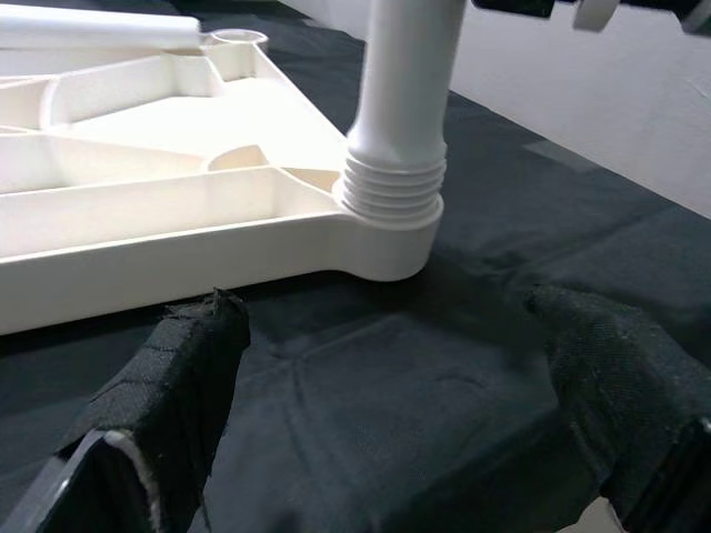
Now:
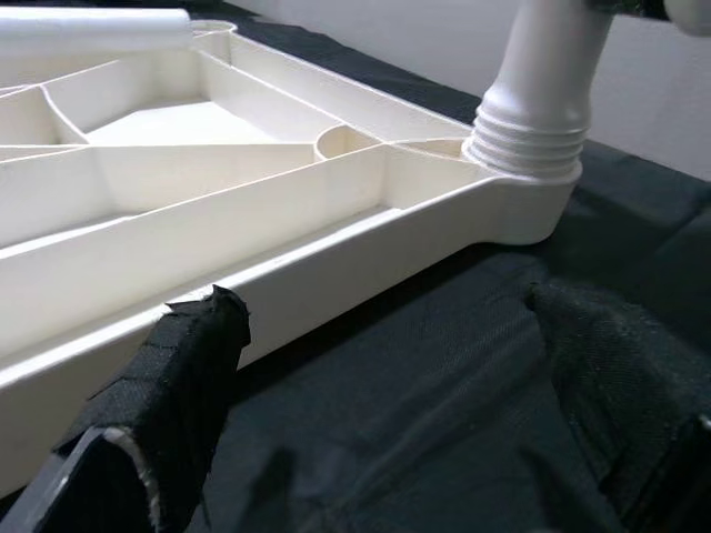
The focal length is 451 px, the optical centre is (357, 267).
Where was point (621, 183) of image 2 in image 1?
[567, 186]
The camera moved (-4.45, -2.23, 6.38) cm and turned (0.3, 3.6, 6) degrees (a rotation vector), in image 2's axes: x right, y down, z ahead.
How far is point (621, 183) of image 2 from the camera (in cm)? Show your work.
Same point in image 1: (567, 186)
Lens distortion: small
Without the rotation = (567, 186) rotated by (-0.3, -3.6, -6) degrees = (524, 171)
Shift in x = 524 - 621 = -97 px
Pixels from centre = 524 - 357 = 167 px
Depth = (focal length * move right - pixels from centre * move ahead) / shift = (451 * (-4.45) - 167 * 6.38) / (-97) = (-2006.95 - 1065.46) / (-97) = -3072.41 / (-97) = 31.7 cm
